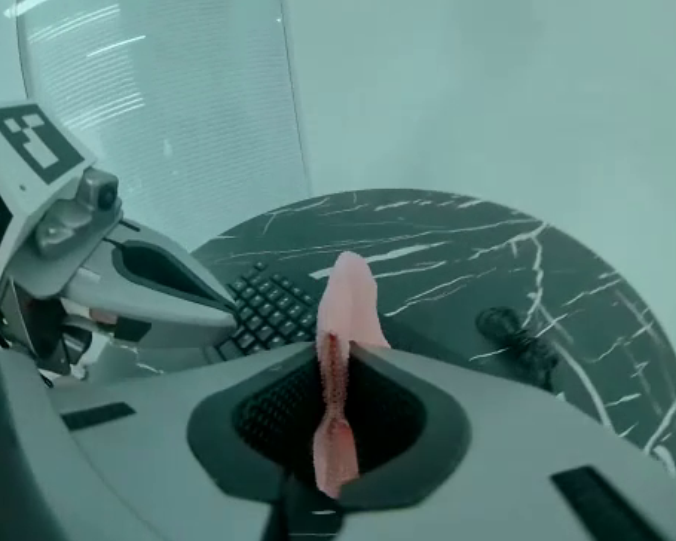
the spot at pixel (431, 381) vs the spot at pixel (520, 372) closest	the spot at pixel (431, 381)
3D distance between the spot at pixel (431, 381) and the spot at pixel (223, 315)	12 cm
the spot at pixel (223, 315) distance from viewpoint	14 cm
more remote of the spot at pixel (290, 372) and the spot at pixel (523, 324)	the spot at pixel (523, 324)
farthest of the spot at pixel (511, 326) and the spot at pixel (373, 235)	the spot at pixel (373, 235)
direct distance the spot at pixel (511, 326)–the spot at pixel (523, 324)	3 cm
